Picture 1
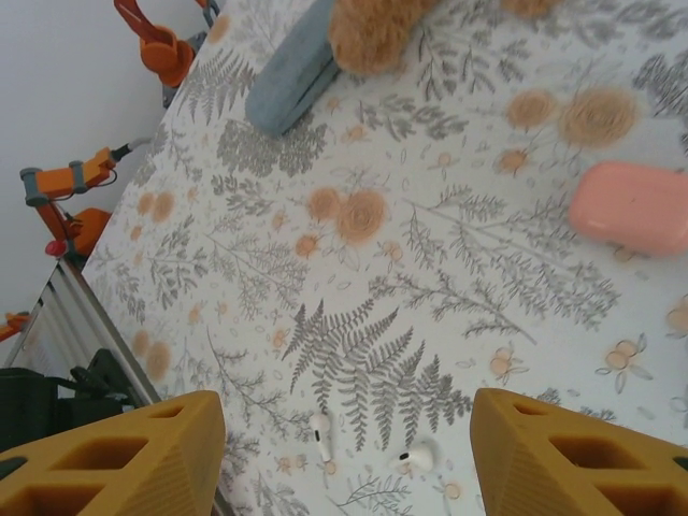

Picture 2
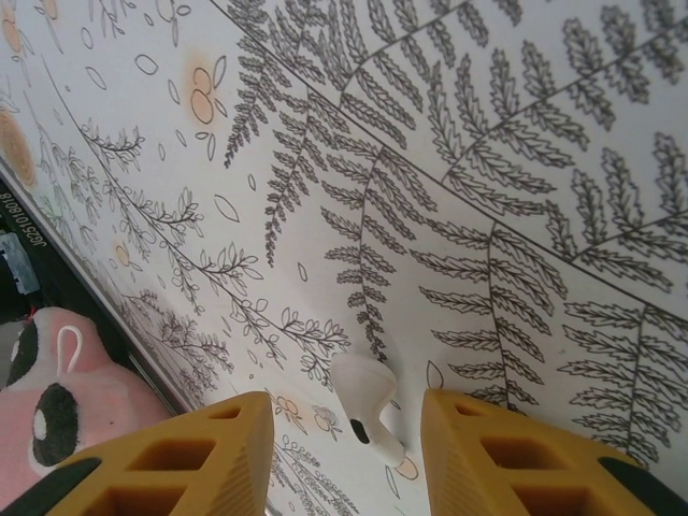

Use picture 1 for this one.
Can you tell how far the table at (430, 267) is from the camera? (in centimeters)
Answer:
Approximately 30 centimetres.
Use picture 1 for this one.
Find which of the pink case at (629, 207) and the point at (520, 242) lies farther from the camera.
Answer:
The point at (520, 242) is farther.
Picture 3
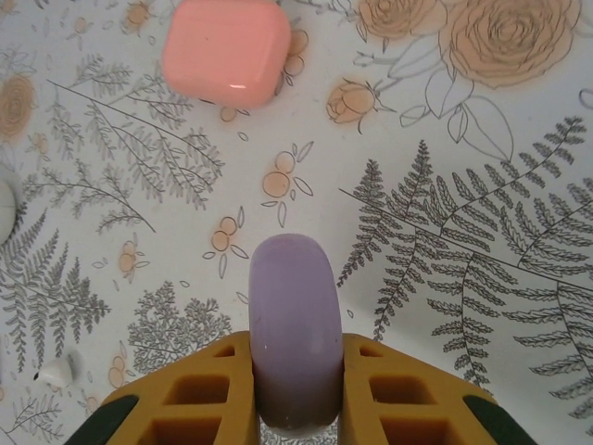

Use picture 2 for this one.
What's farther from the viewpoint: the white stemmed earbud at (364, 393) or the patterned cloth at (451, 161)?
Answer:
The white stemmed earbud is further away.
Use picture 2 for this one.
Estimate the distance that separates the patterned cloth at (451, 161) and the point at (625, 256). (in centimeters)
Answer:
It comes to 3 centimetres.
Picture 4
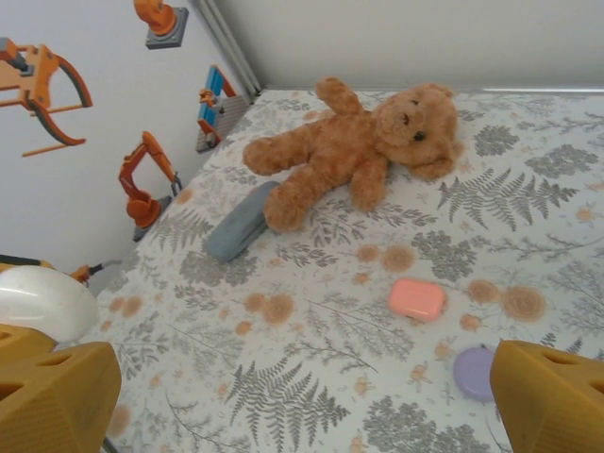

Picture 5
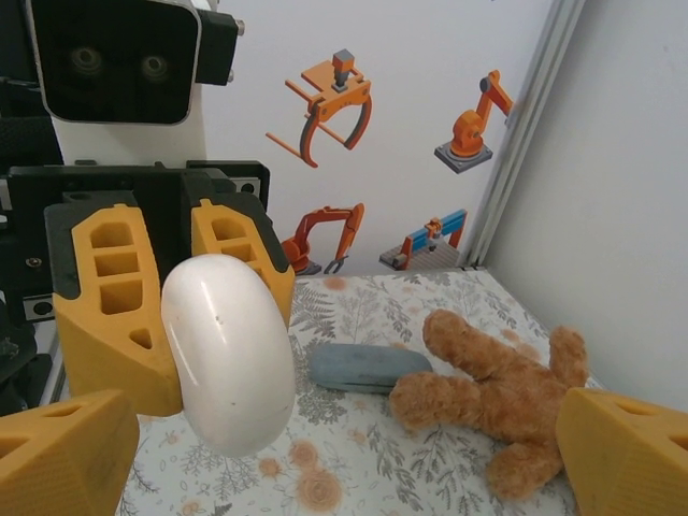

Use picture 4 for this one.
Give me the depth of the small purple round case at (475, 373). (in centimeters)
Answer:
Maybe 35 centimetres.
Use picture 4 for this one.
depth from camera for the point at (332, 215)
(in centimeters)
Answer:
Roughly 57 centimetres.
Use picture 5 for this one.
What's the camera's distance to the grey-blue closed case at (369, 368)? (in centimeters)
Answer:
The depth is 53 centimetres.
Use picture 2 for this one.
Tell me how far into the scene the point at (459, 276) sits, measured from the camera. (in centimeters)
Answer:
Around 8 centimetres.
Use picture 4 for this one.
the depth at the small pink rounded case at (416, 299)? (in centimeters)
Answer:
I'd estimate 42 centimetres.
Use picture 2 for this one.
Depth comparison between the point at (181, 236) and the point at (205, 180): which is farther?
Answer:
The more distant is the point at (181, 236).
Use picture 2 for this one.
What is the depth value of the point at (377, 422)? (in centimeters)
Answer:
Estimated at 10 centimetres.
